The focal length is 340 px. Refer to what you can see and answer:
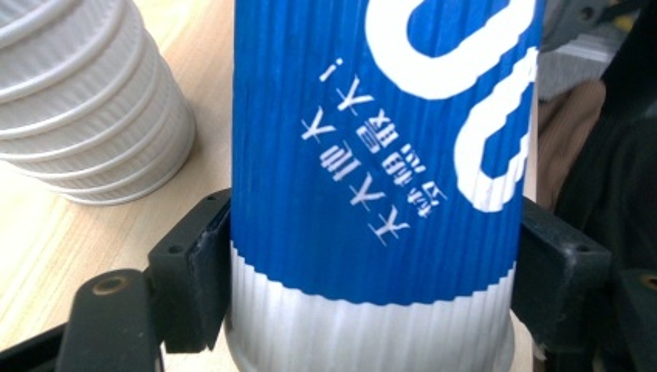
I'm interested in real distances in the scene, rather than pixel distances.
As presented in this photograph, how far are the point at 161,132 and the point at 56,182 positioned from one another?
46mm

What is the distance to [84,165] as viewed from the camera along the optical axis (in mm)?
131

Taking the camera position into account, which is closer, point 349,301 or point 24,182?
point 349,301

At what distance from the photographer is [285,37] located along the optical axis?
0.170 feet

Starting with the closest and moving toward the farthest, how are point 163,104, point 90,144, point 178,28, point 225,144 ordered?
point 90,144 < point 163,104 < point 225,144 < point 178,28

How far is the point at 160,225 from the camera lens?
161 mm

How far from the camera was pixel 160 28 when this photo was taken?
213 mm

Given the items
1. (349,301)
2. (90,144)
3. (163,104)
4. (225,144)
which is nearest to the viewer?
(349,301)

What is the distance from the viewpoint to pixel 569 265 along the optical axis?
6.4 cm

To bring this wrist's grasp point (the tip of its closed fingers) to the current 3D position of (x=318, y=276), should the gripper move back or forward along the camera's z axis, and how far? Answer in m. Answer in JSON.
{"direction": "back", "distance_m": 0.055}

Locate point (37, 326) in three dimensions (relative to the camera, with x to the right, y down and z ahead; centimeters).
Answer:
(-12.3, 5.9, 14.1)

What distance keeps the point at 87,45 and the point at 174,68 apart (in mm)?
103

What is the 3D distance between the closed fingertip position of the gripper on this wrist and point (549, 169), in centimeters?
20.4

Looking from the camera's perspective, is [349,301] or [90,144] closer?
[349,301]

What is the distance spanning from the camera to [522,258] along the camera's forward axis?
77 mm

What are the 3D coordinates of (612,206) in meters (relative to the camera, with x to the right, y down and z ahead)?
(0.183, 0.013, 0.215)

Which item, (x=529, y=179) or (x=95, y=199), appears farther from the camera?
(x=529, y=179)

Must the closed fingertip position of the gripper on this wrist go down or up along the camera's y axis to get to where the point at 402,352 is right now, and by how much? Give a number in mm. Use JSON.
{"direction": "down", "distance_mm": 22}

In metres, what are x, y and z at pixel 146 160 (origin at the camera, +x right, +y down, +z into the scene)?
(-0.082, -0.012, 0.150)

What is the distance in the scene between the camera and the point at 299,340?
62 millimetres

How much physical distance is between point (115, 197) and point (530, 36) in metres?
0.17

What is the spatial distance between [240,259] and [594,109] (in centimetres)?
31.0

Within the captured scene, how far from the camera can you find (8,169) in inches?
6.66

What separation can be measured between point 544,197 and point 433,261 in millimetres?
230

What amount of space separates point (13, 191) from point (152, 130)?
8.6 cm

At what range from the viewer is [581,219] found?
0.736 feet

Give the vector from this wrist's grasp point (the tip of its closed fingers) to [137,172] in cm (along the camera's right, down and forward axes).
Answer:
(-9.6, -1.4, 3.7)
